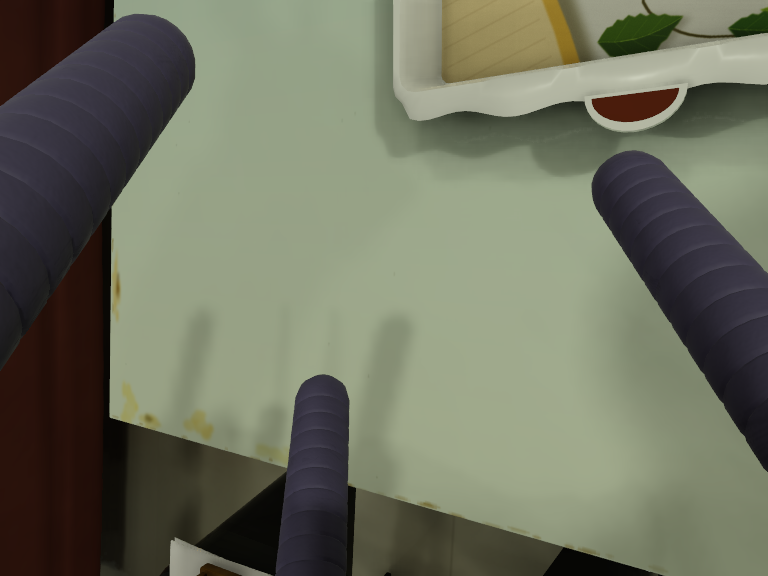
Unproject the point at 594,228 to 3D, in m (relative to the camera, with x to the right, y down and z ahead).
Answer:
(0.103, -0.029, 0.267)

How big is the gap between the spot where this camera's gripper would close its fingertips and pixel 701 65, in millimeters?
166

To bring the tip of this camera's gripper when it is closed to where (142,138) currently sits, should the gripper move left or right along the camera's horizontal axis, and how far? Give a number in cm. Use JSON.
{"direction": "left", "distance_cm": 3.3}

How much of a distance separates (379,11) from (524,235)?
157 millimetres

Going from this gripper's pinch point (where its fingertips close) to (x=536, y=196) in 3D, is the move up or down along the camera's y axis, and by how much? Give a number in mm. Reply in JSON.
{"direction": "up", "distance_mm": 31}

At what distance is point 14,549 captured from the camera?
2.185 feet

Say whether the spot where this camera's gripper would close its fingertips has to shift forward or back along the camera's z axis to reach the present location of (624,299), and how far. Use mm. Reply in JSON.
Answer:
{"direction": "forward", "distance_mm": 122}

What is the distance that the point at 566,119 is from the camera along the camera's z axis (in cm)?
27.1

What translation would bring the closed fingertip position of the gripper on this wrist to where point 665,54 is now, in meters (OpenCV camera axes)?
(0.117, -0.079, 0.082)

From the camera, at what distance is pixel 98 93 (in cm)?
7.3

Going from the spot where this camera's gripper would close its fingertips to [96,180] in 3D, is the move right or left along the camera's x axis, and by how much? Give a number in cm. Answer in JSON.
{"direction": "left", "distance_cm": 3.2}

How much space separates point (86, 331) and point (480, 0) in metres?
0.670

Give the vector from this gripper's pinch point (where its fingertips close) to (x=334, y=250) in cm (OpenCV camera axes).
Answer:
(-2.8, -0.8, 19.8)

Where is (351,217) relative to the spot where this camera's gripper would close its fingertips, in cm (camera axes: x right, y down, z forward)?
(-1.7, -2.7, 19.1)

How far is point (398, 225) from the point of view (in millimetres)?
317

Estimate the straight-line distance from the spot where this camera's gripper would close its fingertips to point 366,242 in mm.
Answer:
188

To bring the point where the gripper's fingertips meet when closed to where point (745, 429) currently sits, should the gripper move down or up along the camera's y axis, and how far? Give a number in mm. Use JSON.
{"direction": "down", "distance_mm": 36}

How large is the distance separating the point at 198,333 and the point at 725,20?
0.357m

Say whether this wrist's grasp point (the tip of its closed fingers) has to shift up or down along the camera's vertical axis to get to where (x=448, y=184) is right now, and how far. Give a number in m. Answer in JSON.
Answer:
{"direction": "up", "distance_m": 0.042}

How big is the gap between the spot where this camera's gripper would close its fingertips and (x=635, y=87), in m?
0.153
